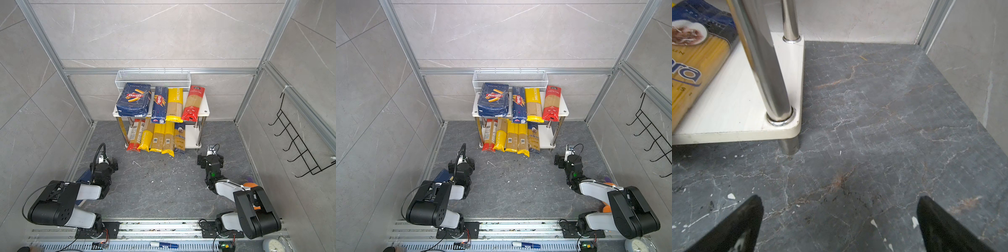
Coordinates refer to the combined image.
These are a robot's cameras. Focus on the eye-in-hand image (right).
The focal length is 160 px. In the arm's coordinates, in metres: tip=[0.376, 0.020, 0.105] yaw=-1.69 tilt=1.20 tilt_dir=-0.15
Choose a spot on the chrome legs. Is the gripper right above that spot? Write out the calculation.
Chrome legs: pixel (761, 55)
Spot straight below the gripper: (830, 229)
Offset right in the image: about -0.060 m
Offset up in the image: about 0.077 m
Image right, in the arm's axes = (cos(yaw), sin(yaw)) = (cos(-1.69), sin(-1.69)) = (-0.119, -0.993)
Image up, in the arm's axes = (-sin(yaw), cos(yaw)) = (0.993, -0.119)
Move = offset right * image right + offset up * image up = -0.060 * (-0.119, -0.993) + 0.077 * (0.993, -0.119) = (0.084, 0.050) m
Goal = tip + move = (0.376, 0.020) + (0.084, 0.050) = (0.460, 0.070) m
Distance to move = sqrt(0.084^2 + 0.050^2) = 0.098 m
Lined up (within 0.02 m)? 0.098 >= 0.02, so no
